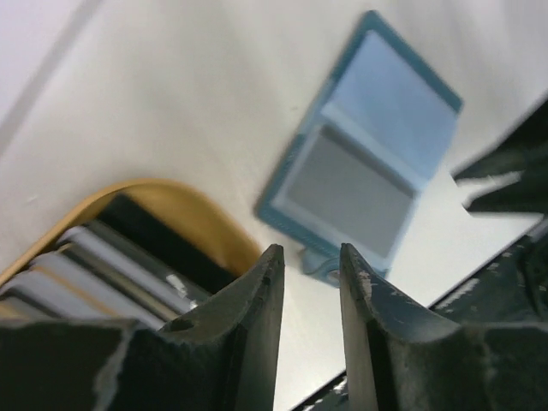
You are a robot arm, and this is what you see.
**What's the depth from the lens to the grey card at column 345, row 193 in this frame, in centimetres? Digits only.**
23.3

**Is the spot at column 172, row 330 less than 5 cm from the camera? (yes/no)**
no

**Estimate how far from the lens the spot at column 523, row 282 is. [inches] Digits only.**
12.1

